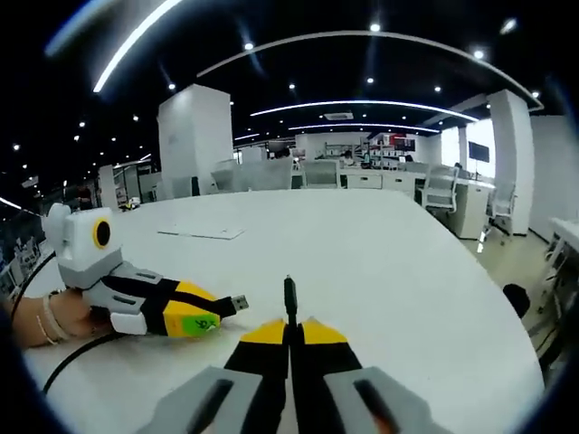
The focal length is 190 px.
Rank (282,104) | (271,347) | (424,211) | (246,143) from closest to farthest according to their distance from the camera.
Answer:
(271,347) → (424,211) → (282,104) → (246,143)

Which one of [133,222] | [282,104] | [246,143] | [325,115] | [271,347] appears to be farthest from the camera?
[246,143]

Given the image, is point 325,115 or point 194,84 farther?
point 325,115

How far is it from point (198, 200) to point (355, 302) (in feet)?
3.20

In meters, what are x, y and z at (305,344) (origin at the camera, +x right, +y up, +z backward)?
(0.006, -0.055, -0.081)

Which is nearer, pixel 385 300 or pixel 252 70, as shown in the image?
pixel 385 300

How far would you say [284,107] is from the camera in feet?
13.47

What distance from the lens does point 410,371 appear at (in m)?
0.09

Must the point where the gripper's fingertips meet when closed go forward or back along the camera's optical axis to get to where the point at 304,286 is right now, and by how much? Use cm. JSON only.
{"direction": "forward", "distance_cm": 7.8}

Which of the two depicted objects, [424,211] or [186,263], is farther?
[424,211]

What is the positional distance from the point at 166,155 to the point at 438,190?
410.2cm

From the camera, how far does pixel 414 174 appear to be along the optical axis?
76.24 inches

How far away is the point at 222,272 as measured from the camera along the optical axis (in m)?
0.24

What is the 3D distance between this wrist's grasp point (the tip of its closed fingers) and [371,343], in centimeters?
6.1

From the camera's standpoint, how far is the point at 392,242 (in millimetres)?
283

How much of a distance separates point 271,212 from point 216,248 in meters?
0.24

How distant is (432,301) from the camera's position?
146mm

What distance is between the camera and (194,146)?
7.956 feet

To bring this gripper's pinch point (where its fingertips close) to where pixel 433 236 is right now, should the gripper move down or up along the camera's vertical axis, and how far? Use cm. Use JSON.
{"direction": "up", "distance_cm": 4.5}

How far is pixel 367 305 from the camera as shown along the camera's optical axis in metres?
0.16

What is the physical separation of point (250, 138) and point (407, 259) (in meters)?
5.79

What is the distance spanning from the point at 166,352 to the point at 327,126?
221.73 inches

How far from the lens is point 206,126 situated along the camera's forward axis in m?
2.56

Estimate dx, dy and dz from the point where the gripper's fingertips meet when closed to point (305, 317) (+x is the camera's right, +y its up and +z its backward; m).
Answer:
(0.001, -0.023, -0.032)

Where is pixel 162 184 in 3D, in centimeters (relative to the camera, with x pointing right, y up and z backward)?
(-239.9, 85.0, -286.5)

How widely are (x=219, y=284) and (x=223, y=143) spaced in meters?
3.45

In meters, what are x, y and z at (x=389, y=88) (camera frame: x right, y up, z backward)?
(2.108, 3.093, -2.855)
